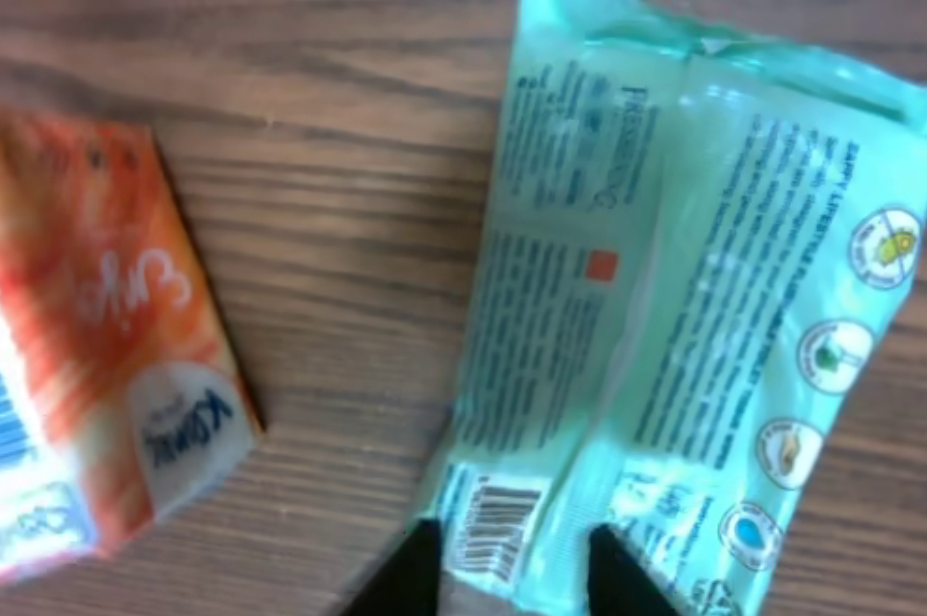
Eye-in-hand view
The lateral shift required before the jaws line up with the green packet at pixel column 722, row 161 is 32 mm right.
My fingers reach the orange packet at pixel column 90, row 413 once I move 70 mm left, 18 mm up and 11 mm forward.
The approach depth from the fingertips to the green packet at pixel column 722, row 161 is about 26 mm.
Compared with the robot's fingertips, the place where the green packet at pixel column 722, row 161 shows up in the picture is higher.
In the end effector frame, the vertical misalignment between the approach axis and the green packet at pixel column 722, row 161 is 56 mm up.
